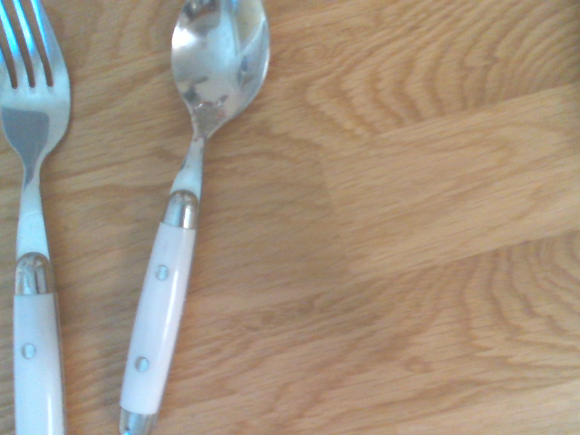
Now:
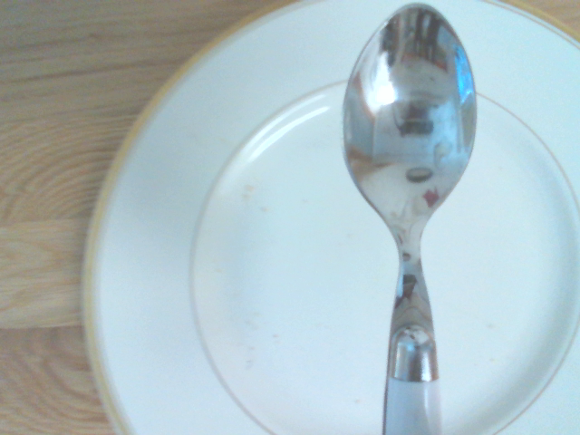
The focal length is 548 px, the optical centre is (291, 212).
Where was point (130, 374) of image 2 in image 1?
out of view
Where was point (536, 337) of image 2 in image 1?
out of view
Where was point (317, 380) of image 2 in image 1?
out of view
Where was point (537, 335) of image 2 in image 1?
out of view
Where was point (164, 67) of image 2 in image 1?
out of view
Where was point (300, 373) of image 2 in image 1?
out of view
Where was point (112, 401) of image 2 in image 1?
out of view
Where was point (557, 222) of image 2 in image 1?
out of view
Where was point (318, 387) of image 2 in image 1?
out of view
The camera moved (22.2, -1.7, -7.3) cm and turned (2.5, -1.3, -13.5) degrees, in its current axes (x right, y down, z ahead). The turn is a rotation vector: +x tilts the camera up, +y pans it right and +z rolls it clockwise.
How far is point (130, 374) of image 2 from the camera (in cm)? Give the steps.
Same point in image 1: out of view, so can't triangulate
Depth ≈ 23.4 cm
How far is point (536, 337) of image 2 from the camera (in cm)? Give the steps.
Same point in image 1: out of view, so can't triangulate
Depth ≈ 24.7 cm
